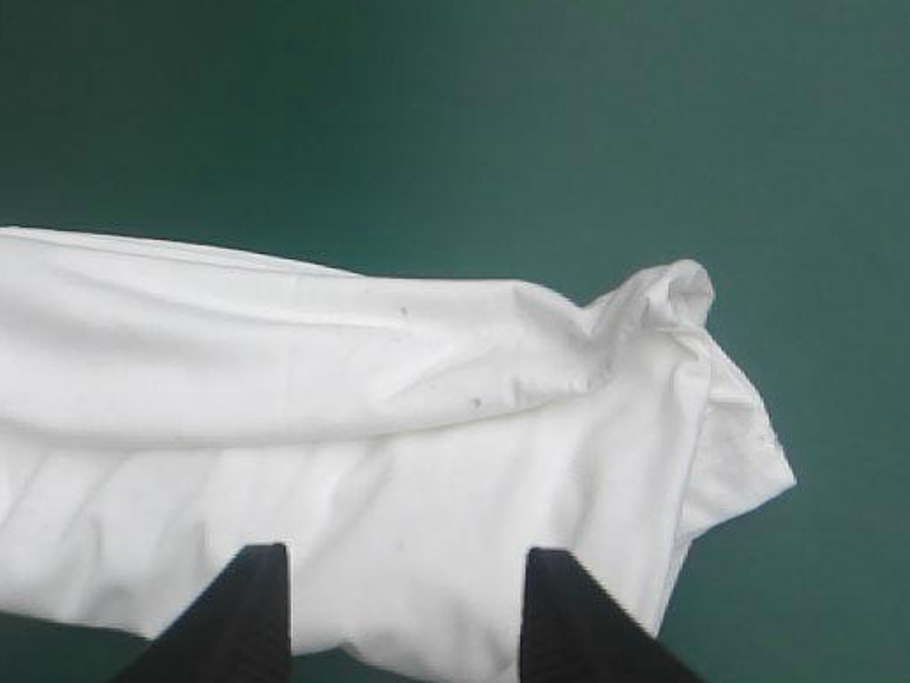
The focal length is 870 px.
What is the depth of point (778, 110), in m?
0.31
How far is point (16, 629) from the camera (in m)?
0.35
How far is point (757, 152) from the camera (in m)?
0.31
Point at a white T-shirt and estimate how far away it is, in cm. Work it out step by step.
Location: (76, 415)
Opposite edges: (298, 651), (317, 267)
Size in the image = √((317 − 298)² + (651 − 267)²) = 384 px
Real size ≈ 14.0 cm
Depth = focal length × real size ÷ size in the image = 870 × 14.0 ÷ 384 = 31.7 cm
